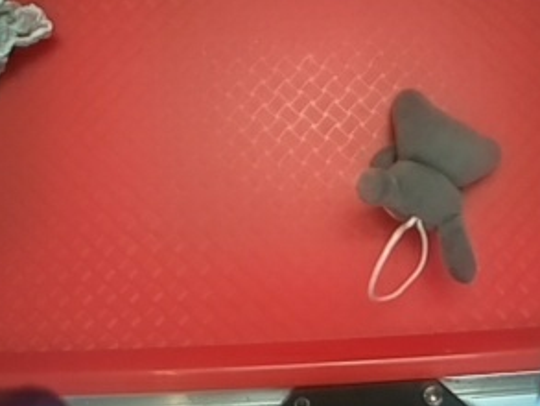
<question>the depth at the surface at 376,59 in cm? A rough figure will do.</question>
<answer>Around 30 cm.</answer>
<question>I want to know how far the red tray seen at 301,318 is from the camera. (Unit: cm) A rough figure will do.</question>
<answer>Around 29 cm.</answer>
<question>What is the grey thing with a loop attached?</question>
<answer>It looks like a small soft plush toy.</answer>
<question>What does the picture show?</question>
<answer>A grey plush toy with a pale loop lies on a red textured tray, with a crumpled pale item at the top left corner.</answer>
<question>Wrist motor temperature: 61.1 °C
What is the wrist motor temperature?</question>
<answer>61.1 °C</answer>
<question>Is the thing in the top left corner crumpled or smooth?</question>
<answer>Crumpled</answer>
